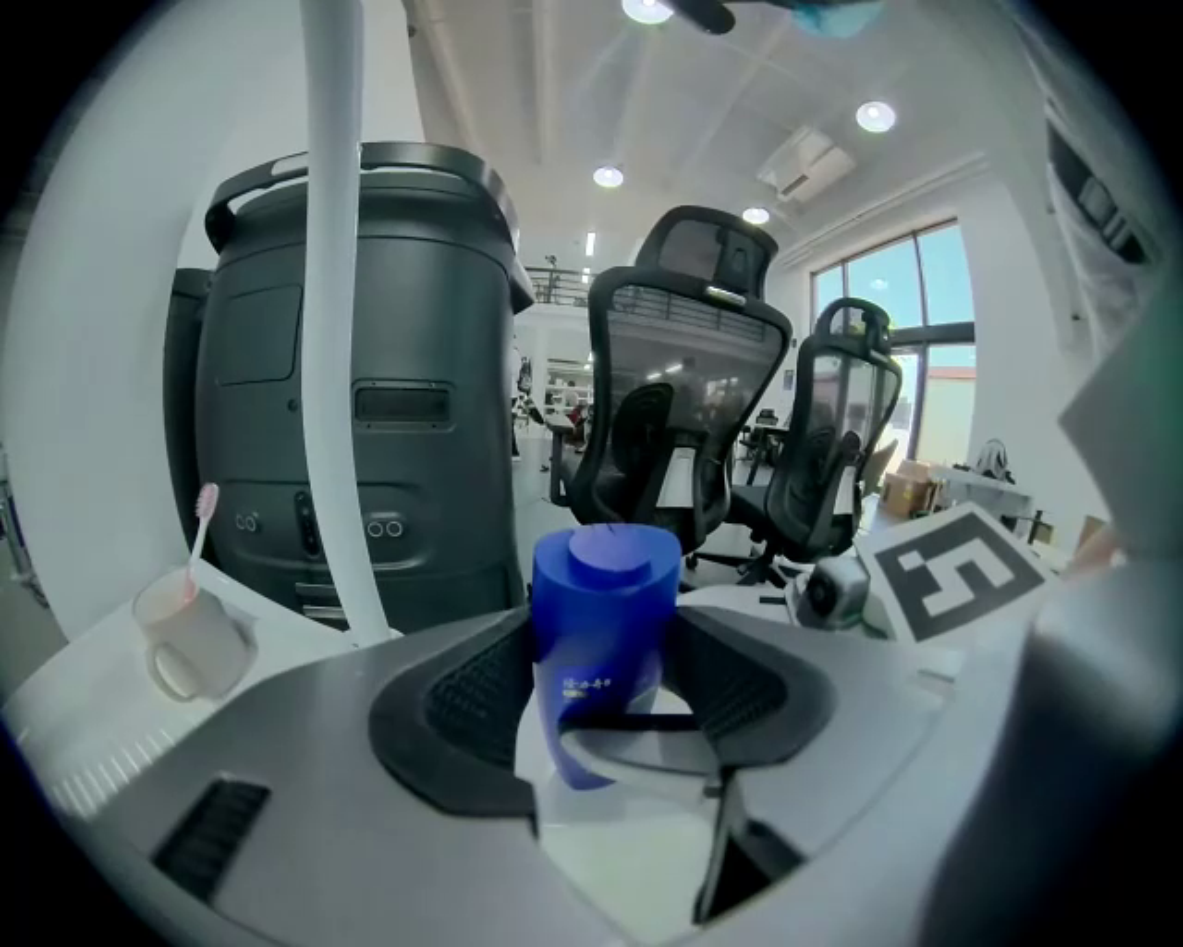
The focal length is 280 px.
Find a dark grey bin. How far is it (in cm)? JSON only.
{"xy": [435, 306], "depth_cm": 29.0}
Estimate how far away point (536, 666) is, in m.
0.09
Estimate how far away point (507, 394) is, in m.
0.43
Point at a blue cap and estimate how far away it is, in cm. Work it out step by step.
Pixel: (612, 550)
Endpoints: (570, 555), (651, 555)
Size in pixels = 651 − 570 = 81 px
Real size ≈ 2.3 cm
Distance from the camera = focal length × real size ÷ size in pixels = 280 × 2.3 ÷ 81 = 8.0 cm
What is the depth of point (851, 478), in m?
0.72
